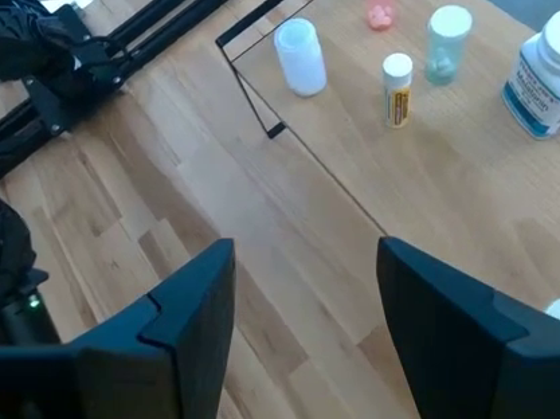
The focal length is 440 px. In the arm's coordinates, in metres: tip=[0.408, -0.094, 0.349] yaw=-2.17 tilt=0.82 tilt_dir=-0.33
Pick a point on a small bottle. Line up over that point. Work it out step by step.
Small bottle: at (449, 24)
Going straight down, the gripper lands at: (373, 332)
Error right in the picture ≈ 0.072 m
Error up in the picture ≈ 0.190 m
Picture right, in the arm's axes = (cos(yaw), sin(yaw)) = (cos(-2.17), sin(-2.17)) = (-0.564, -0.826)
Picture up, in the arm's axes = (-sin(yaw), cos(yaw)) = (0.826, -0.564)
Move = error right × picture right + error up × picture up = 0.072 × (-0.564, -0.826) + 0.190 × (0.826, -0.564) = (0.116, -0.167) m
New position = tip + move = (0.408, -0.094) + (0.116, -0.167) = (0.524, -0.261) m
Distance to move = √(0.116² + (-0.167)²) = 0.203 m
Already lined up (within 0.02 m)? 0.203 ≥ 0.02, so no
